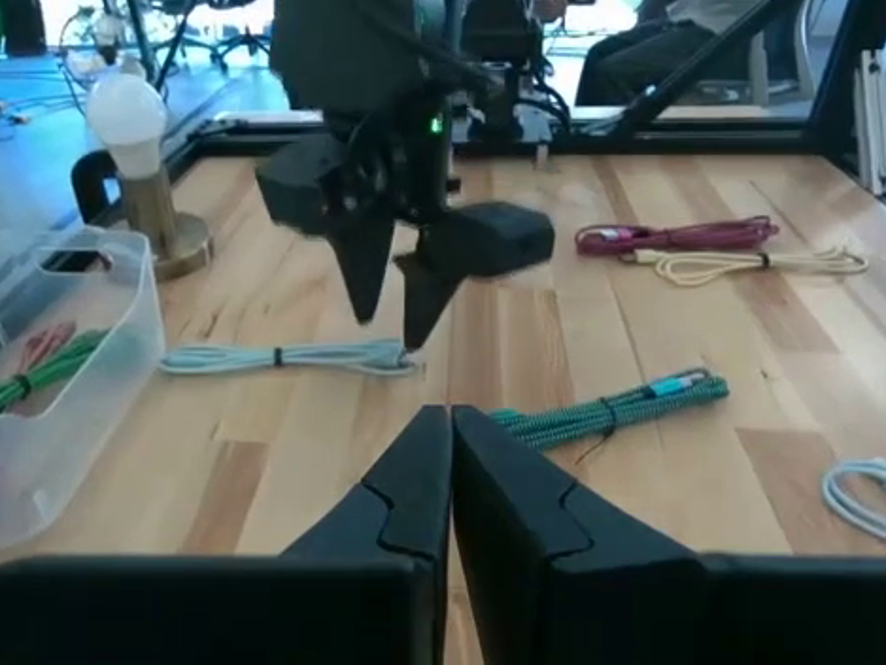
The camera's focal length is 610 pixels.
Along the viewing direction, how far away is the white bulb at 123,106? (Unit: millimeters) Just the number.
457
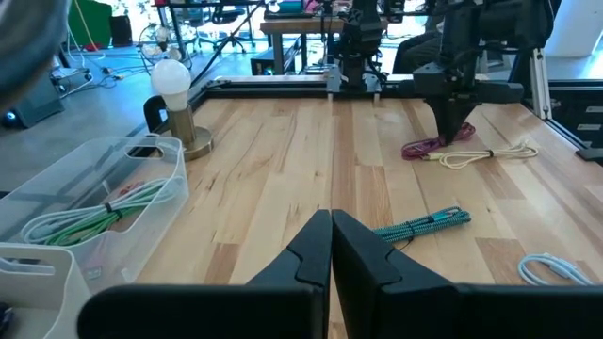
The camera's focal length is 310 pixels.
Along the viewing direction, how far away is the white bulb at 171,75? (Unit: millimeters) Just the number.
462
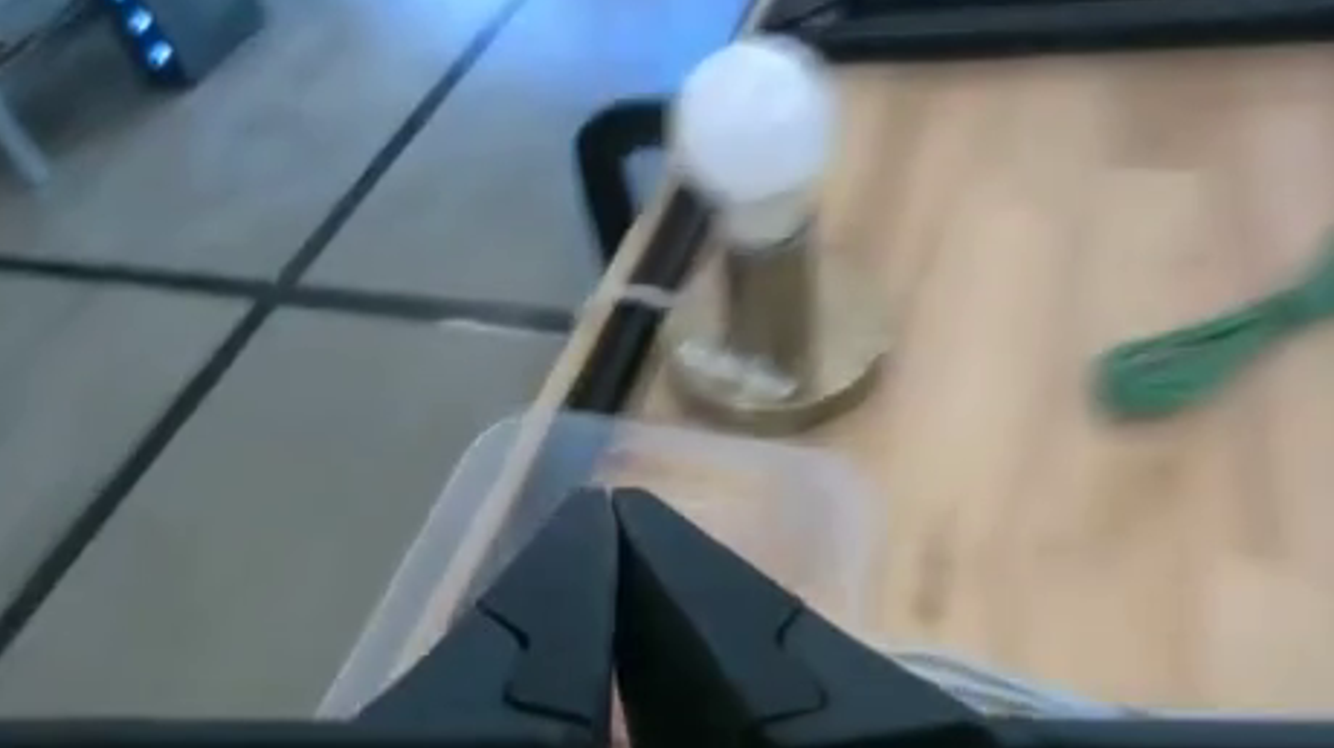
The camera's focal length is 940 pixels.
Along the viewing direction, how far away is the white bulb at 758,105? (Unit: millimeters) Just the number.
327
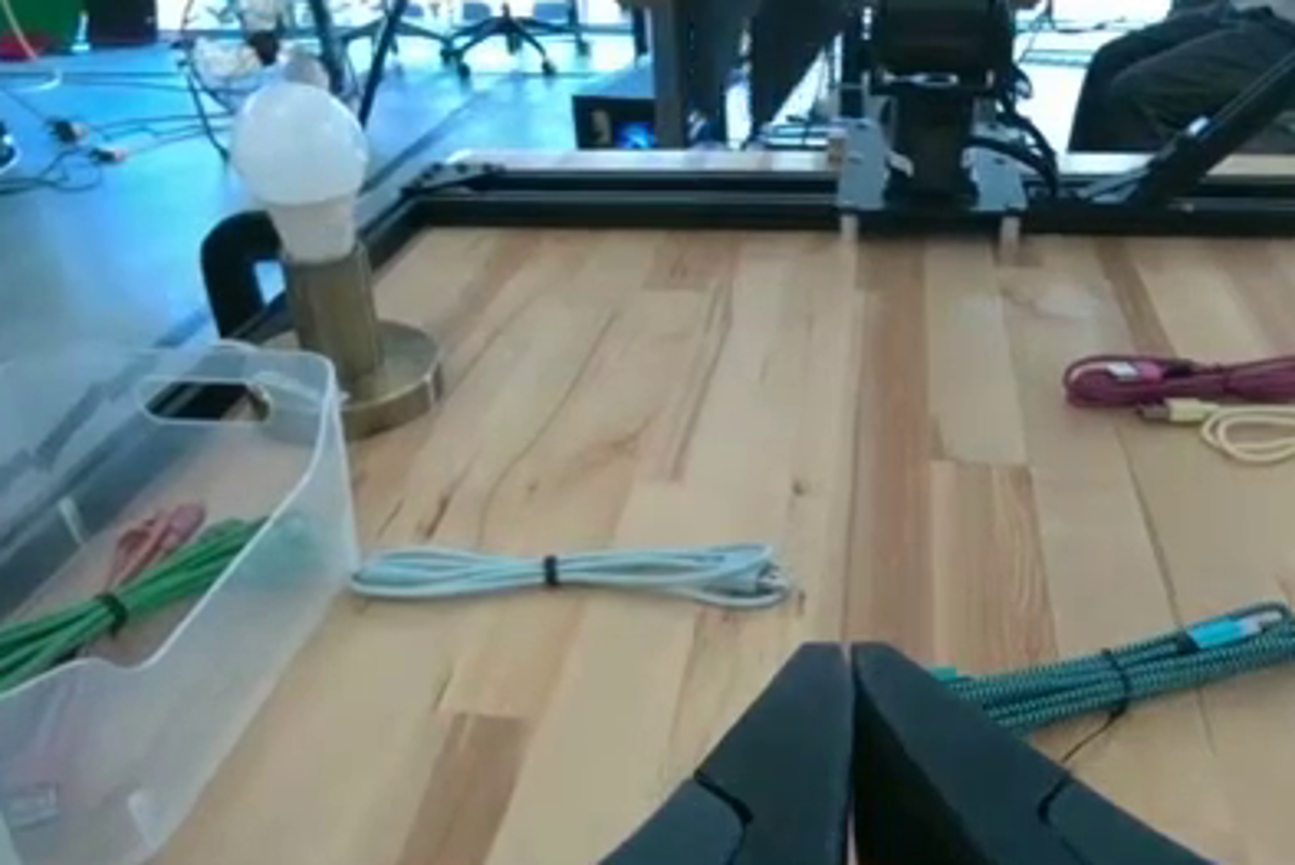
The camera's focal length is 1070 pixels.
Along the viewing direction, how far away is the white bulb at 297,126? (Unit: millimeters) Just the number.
465
